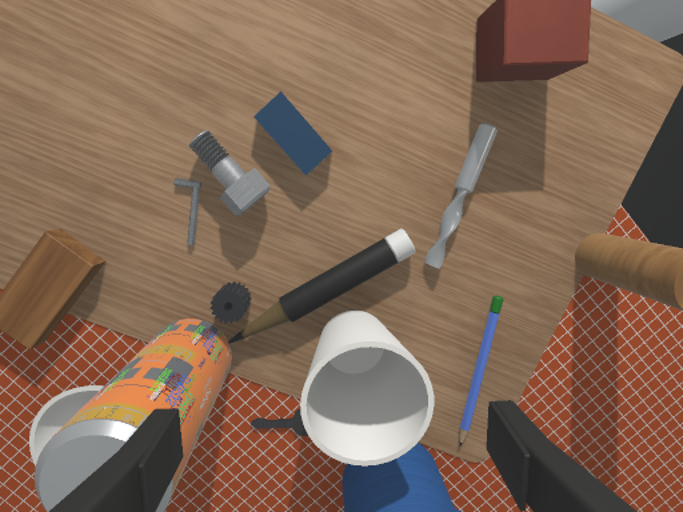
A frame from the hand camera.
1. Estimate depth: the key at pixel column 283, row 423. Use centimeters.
Around 31.5cm.
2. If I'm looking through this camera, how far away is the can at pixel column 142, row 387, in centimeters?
Close to 20.0cm.
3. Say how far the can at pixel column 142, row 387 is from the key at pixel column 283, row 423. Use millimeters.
It's about 138mm.
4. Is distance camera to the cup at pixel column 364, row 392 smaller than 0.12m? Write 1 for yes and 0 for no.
0
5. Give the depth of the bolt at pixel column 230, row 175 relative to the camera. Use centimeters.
Depth: 26.6cm.
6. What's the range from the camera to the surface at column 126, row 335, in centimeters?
Roughly 30.0cm from the viewpoint.
